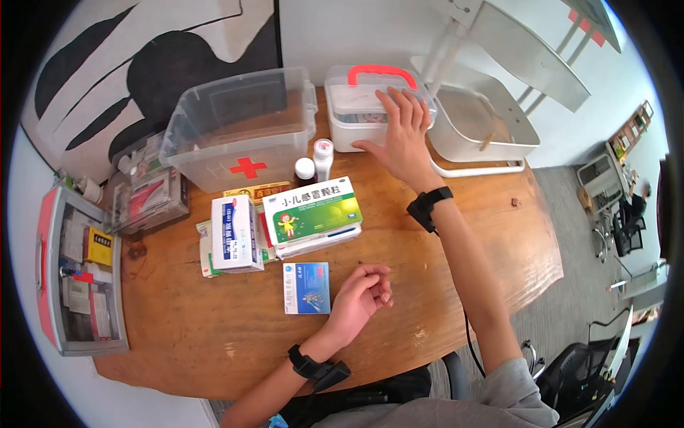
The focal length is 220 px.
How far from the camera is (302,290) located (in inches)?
13.55

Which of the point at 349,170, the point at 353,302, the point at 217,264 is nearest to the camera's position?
the point at 217,264

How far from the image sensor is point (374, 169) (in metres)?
0.46

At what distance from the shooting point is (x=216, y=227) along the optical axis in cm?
27.4

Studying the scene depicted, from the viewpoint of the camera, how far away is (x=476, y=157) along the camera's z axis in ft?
1.45

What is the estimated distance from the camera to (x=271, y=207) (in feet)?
1.04

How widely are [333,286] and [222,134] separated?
0.42m

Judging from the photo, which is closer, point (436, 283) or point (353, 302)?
point (353, 302)

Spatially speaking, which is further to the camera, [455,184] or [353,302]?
[455,184]

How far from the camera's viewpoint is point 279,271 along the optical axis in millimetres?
369

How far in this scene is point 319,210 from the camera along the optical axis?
1.059 ft

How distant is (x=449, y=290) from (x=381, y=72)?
1.502 ft

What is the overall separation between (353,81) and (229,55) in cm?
25.7

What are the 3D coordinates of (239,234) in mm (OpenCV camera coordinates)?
(-142, 34, 278)

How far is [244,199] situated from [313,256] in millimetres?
162

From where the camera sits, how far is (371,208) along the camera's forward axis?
16.72 inches

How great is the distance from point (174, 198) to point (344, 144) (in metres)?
0.36

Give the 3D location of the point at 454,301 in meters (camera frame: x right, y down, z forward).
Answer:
(0.230, 0.187, 0.382)

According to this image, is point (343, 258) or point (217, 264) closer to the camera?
point (217, 264)

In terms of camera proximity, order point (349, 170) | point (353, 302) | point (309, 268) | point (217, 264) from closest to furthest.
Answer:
point (217, 264), point (353, 302), point (309, 268), point (349, 170)

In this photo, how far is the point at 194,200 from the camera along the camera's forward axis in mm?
394

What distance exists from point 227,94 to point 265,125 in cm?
13.8

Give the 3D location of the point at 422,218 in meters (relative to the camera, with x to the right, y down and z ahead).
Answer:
(0.143, 0.014, 0.377)
